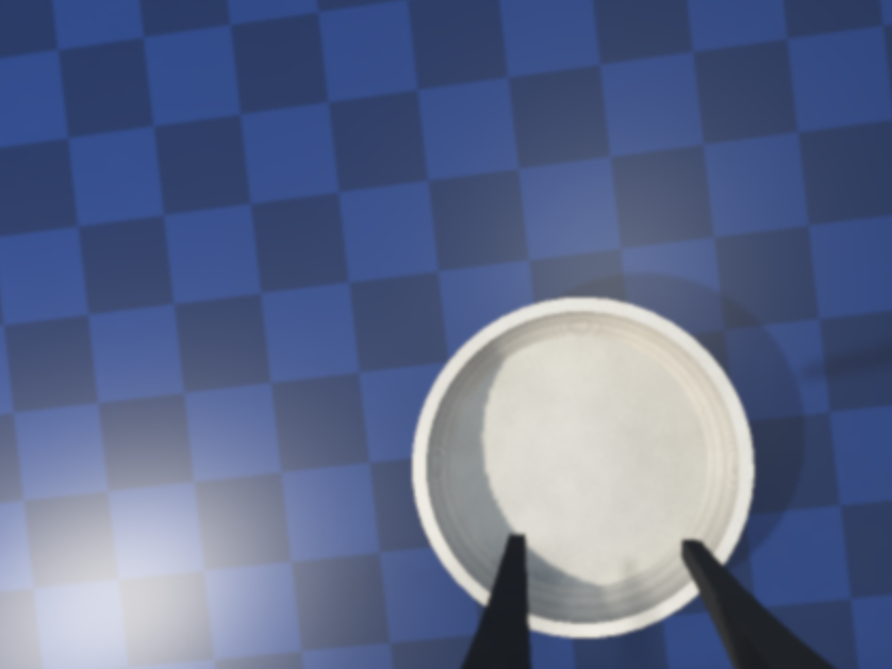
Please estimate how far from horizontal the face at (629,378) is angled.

0 degrees

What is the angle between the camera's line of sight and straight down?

10 degrees

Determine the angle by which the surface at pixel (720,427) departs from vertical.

18 degrees

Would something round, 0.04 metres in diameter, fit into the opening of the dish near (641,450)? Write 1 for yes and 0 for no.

1

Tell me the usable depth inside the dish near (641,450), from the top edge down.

0.02 metres

